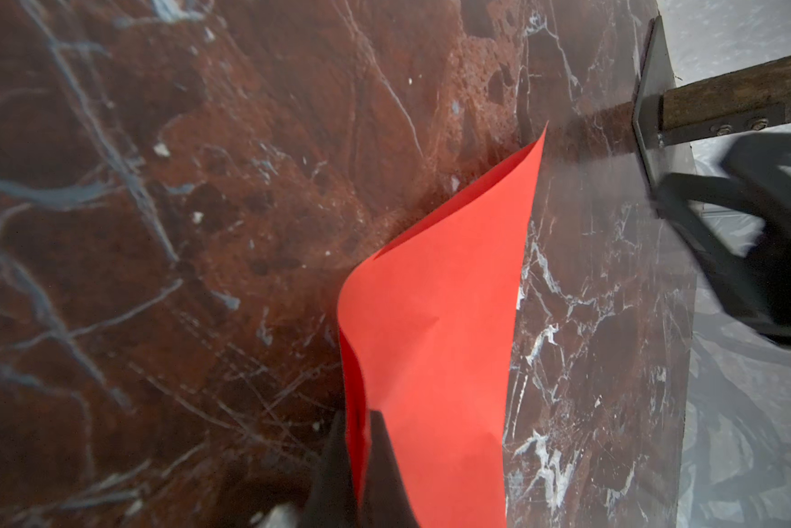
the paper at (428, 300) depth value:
11.5 centimetres
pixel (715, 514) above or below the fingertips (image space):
below
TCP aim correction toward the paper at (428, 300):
2.6 centimetres to the right and 2.2 centimetres up
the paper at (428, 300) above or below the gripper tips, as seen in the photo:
above
